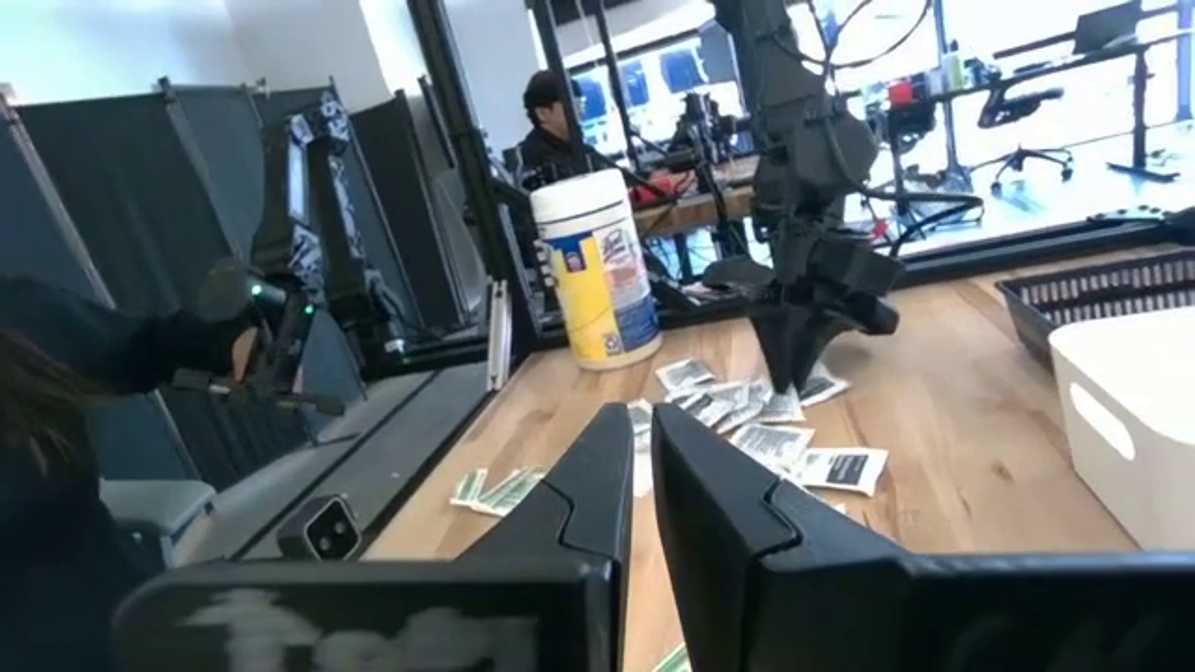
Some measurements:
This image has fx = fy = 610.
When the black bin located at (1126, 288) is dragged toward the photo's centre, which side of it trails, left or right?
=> right
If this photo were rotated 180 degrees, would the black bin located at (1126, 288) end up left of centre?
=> yes
